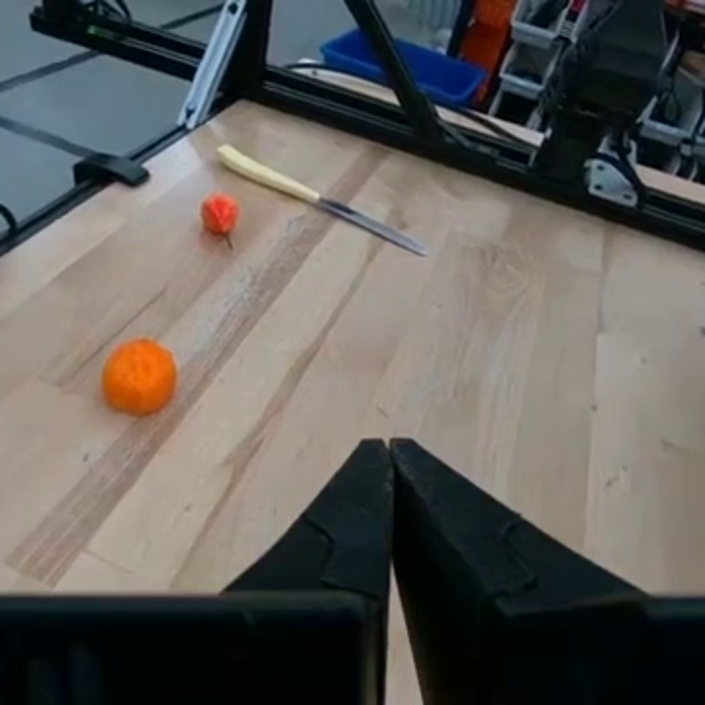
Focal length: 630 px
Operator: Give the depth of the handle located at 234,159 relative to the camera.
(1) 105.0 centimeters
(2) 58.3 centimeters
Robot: (2)
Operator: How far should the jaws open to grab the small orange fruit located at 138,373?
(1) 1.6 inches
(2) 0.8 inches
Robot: (1)
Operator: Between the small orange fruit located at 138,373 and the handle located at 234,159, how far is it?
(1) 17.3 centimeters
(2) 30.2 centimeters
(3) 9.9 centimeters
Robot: (2)
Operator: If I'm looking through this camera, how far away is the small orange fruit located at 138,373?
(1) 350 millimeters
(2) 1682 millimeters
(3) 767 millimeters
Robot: (1)
